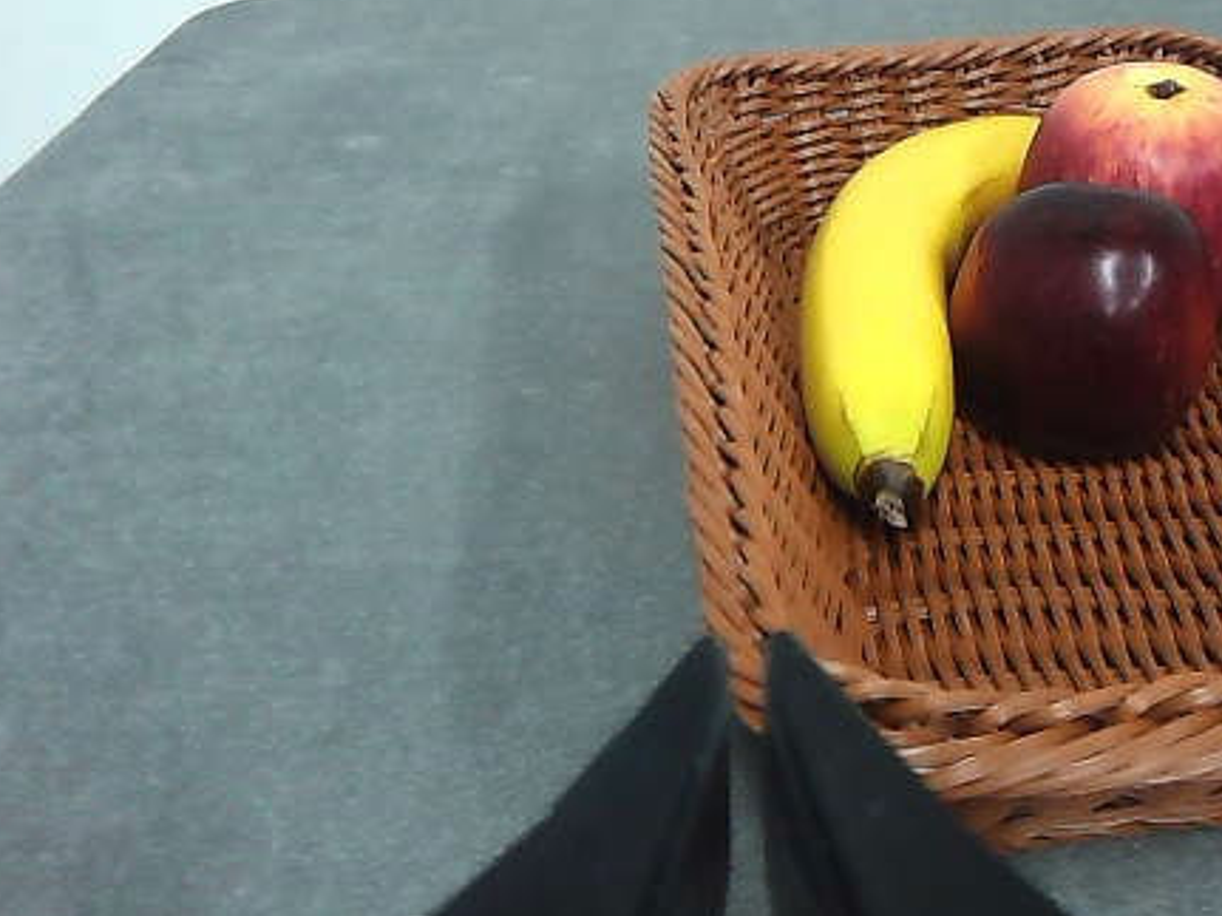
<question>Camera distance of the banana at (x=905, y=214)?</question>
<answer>357 millimeters.</answer>
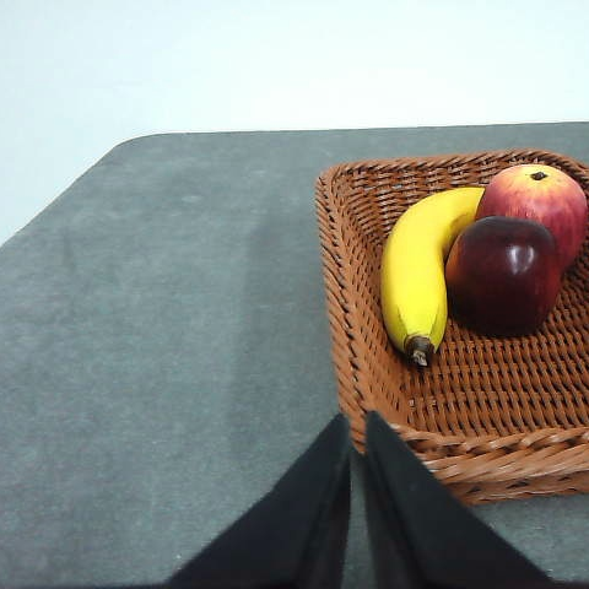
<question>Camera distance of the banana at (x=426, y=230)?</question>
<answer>357 millimeters.</answer>
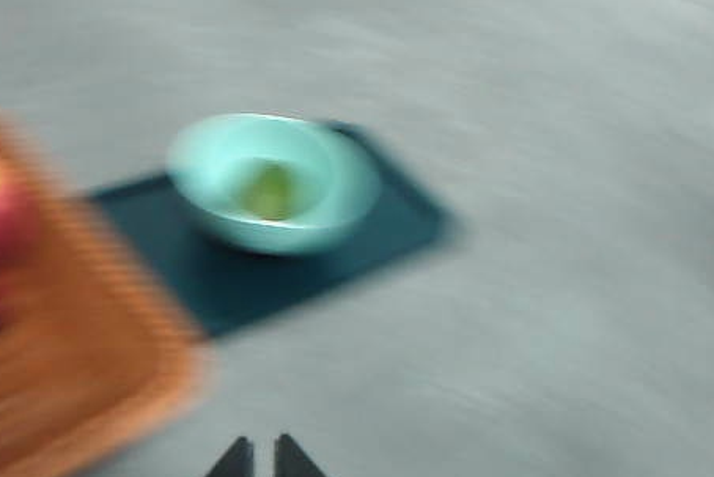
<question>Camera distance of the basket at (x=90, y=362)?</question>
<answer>436 millimeters.</answer>
